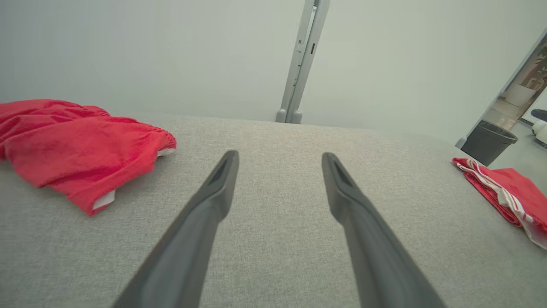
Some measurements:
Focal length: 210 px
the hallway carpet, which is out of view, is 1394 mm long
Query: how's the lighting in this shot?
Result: bright and fairly even
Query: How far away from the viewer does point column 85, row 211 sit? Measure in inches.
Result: 8 in
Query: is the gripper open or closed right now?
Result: open
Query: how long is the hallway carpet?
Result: the hallway carpet is 1394 mm long.
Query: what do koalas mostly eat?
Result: koalas mostly eat eucalyptus leaves.
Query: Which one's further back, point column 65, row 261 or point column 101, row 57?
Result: point column 101, row 57
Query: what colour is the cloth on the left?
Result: red
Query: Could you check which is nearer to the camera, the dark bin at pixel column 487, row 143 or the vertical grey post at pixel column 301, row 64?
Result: the vertical grey post
